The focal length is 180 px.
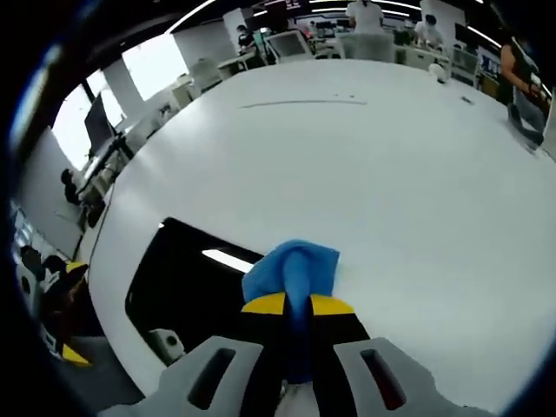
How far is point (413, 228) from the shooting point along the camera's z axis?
14.2cm

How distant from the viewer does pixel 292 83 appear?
0.443 m

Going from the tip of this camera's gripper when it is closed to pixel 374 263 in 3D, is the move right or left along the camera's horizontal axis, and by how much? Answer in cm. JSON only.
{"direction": "right", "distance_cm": 5.9}

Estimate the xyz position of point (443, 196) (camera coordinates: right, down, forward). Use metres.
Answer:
(0.172, -0.018, 0.150)

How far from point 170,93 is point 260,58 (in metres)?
2.261

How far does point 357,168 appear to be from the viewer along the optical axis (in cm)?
19.8

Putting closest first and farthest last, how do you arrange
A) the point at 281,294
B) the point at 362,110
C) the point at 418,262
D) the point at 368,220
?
the point at 281,294, the point at 418,262, the point at 368,220, the point at 362,110

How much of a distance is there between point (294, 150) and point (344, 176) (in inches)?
3.28

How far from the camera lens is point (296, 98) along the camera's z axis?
357mm

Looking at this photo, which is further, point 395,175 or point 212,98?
point 212,98

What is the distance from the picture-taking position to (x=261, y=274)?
0.390ft

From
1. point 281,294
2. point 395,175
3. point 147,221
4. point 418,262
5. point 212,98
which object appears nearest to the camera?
point 281,294

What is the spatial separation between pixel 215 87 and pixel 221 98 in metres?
0.369

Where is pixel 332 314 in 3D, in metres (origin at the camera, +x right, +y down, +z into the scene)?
(0.021, 0.050, 0.078)

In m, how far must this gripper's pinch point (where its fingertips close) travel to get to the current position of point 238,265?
0.064

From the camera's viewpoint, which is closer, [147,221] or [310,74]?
[147,221]

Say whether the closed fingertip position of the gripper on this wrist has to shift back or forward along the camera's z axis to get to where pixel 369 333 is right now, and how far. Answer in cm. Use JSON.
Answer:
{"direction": "back", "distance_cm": 2.2}

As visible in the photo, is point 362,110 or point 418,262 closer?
point 418,262

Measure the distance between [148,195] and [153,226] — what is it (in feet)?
0.345

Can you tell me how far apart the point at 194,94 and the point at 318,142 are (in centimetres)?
463.0

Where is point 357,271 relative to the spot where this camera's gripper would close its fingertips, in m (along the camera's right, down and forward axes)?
(0.044, -0.008, 0.008)

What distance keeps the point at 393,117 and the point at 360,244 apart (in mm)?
248

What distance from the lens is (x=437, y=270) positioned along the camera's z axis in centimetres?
11.5

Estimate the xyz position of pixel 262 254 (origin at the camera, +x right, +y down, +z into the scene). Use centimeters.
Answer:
(-2.3, 3.7, 15.7)

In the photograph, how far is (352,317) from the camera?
0.075 metres

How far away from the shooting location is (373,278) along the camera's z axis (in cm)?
12.9

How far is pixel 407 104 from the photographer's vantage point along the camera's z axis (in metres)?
0.275
